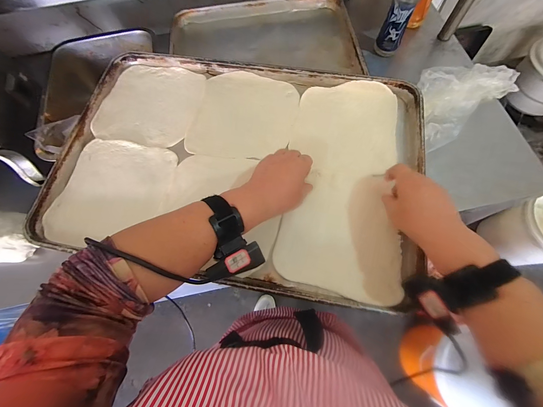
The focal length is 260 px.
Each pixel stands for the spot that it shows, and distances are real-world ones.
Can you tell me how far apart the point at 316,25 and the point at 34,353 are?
74.2 cm

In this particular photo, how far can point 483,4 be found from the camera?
1.016 m

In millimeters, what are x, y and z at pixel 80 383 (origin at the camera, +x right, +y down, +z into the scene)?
(-141, 133, 190)

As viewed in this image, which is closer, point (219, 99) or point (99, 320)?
point (99, 320)

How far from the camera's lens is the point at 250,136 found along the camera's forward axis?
0.461m

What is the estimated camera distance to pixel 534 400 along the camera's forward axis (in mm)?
216

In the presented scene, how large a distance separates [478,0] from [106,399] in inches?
60.90

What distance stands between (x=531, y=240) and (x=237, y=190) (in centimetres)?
132.8

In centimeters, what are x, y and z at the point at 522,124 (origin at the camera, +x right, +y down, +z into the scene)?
(120.1, -37.7, 122.4)

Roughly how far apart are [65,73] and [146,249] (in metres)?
0.629

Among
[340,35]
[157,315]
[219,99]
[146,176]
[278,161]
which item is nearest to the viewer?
[278,161]

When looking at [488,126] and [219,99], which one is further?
[488,126]

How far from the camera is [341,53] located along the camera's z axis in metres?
0.571

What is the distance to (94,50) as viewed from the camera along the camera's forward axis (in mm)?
666

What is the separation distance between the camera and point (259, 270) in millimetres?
383

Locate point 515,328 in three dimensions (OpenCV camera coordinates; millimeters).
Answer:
(224, 115, 236)

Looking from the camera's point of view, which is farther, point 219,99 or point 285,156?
point 219,99

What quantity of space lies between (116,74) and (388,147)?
554 millimetres

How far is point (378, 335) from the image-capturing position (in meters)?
1.178

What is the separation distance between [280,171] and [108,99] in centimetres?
41.3

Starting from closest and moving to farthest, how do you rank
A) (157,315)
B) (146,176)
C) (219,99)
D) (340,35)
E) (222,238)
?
(222,238), (146,176), (219,99), (340,35), (157,315)

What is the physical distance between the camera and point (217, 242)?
11.79 inches

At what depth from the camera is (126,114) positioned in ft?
1.641
